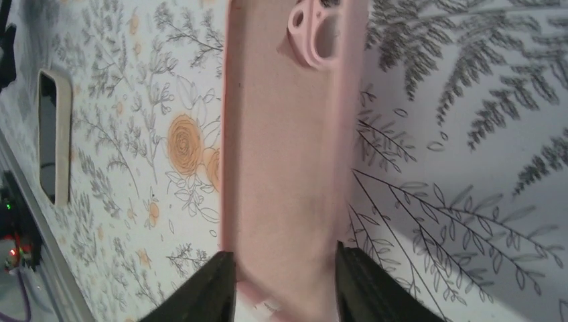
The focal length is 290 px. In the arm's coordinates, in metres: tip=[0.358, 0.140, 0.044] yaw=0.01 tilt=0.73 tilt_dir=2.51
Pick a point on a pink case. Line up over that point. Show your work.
Pink case: at (289, 100)
Spot straight below the gripper: (329, 245)
Error right in the picture ≈ -0.018 m
Error up in the picture ≈ 0.060 m
Picture right, in the arm's axes = (cos(yaw), sin(yaw)) = (cos(0.01), sin(0.01)) = (1.000, 0.010)
Picture up, in the arm's axes = (-sin(yaw), cos(yaw)) = (-0.010, 1.000)
Move = error right × picture right + error up × picture up = -0.018 × (1.000, 0.010) + 0.060 × (-0.010, 1.000) = (-0.019, 0.060) m
New position = tip + move = (0.358, 0.140) + (-0.019, 0.060) = (0.339, 0.200) m
Distance to move = √((-0.019)² + 0.060²) = 0.063 m
Lined up to begin with (within 0.02 m)? 0.063 ≥ 0.02, so no
